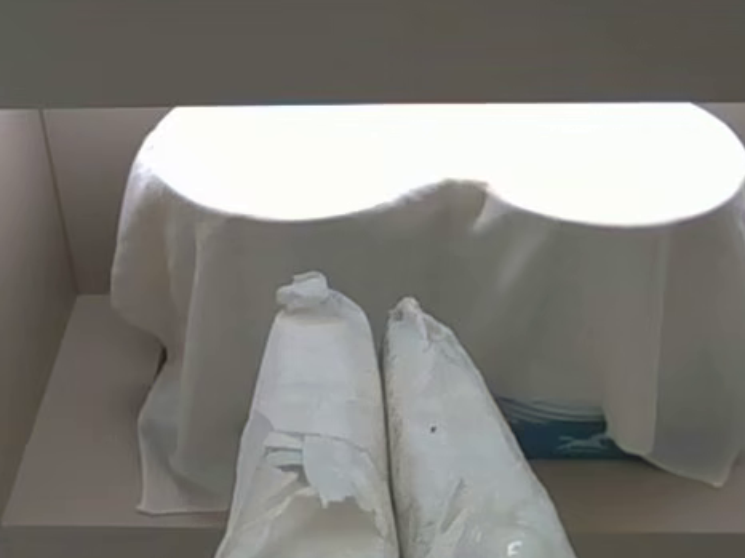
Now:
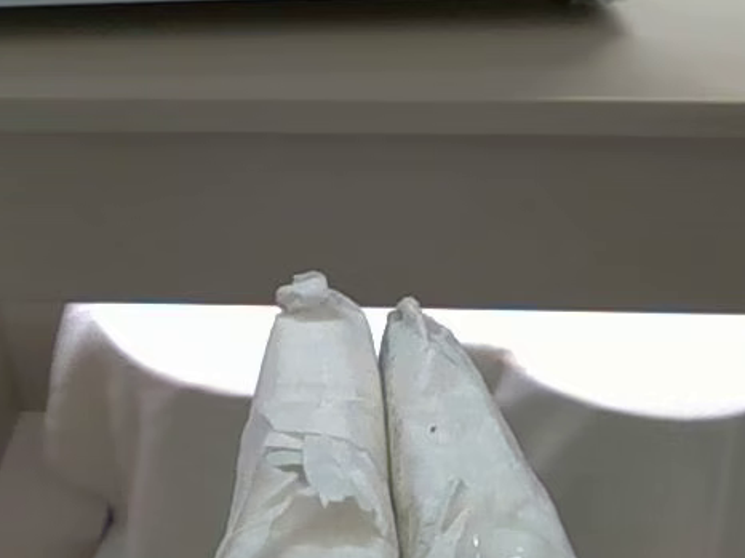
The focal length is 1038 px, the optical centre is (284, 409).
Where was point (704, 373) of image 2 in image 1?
[643, 195]
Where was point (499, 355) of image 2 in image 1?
[480, 188]
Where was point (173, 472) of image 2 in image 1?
[221, 292]
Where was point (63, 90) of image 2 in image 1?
out of view
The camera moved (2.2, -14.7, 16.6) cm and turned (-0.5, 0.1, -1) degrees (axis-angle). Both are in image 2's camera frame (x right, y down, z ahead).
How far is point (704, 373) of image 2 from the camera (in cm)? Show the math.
Same point in image 1: (643, 195)
Lens distortion: small
Without the rotation = (643, 195) rotated by (0.5, -0.1, 1) degrees = (645, 192)
Shift in y = 192 - 373 = -181 px
Pixels from centre = 192 - 409 = -217 px
Depth = (focal length * move down - pixels from centre * move ahead) / shift = (1038 * (-14.7) - (-217) * 16.6) / (-181) = (-15258.6 - (-3602.2)) / (-181) = -11656.4 / (-181) = 64.4 cm
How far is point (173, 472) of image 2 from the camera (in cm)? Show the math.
Same point in image 1: (221, 292)
Lens distortion: small
Without the rotation = (221, 292) rotated by (0.5, -0.1, 1) degrees = (221, 282)
Shift in y = 282 - 472 = -190 px
Pixels from centre = 282 - 409 = -127 px
Depth = (focal length * move down - pixels from centre * move ahead) / shift = (1038 * (-14.7) - (-127) * 16.6) / (-190) = (-15258.6 - (-2108.2)) / (-190) = -13150.4 / (-190) = 69.2 cm
